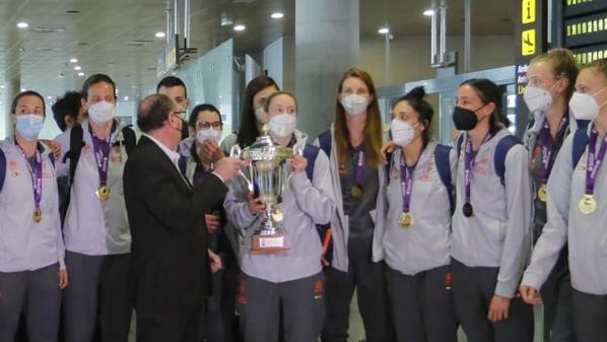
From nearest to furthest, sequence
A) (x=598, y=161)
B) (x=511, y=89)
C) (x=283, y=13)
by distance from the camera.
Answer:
1. (x=598, y=161)
2. (x=511, y=89)
3. (x=283, y=13)

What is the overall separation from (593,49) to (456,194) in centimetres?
160

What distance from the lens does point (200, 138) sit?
5.28 metres

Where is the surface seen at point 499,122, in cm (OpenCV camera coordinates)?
(94, -23, 493)

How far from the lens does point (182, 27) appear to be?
17.6m

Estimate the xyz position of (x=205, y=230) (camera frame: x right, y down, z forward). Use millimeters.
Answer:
(-456, 278, 4602)

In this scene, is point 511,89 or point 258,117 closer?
point 258,117

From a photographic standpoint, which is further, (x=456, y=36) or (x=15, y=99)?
(x=456, y=36)

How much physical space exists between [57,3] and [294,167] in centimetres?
1178

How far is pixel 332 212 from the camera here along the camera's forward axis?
185 inches

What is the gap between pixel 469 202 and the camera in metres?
4.83

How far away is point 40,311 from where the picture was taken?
4818 millimetres

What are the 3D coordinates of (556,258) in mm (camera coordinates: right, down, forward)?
(1072, 375, 4333)

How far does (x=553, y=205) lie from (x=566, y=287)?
35 centimetres

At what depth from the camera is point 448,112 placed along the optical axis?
14677 mm

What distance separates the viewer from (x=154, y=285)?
4448 mm

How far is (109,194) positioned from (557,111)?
2.24 m

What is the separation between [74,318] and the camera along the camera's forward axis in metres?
5.01

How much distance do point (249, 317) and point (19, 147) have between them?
4.61 ft

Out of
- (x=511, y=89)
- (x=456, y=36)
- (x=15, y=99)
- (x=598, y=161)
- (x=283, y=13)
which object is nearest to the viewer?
(x=598, y=161)

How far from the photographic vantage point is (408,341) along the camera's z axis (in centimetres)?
510

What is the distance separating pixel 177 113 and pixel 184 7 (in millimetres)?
10839

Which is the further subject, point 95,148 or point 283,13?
point 283,13
